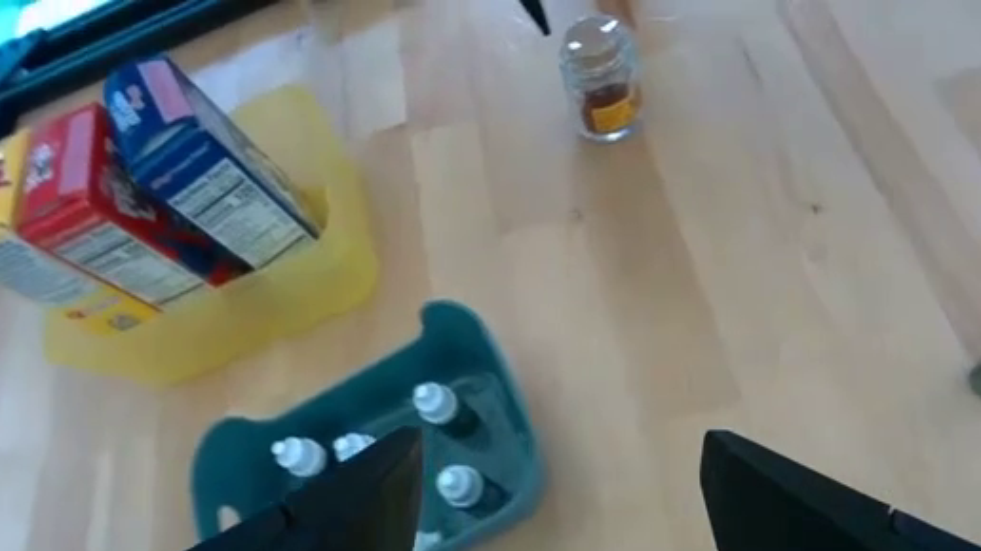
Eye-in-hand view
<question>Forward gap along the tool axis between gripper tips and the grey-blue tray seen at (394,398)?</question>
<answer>194 mm forward.</answer>
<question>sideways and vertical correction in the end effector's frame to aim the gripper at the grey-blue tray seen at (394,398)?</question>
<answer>Shift 67 mm to the left and 78 mm down.</answer>
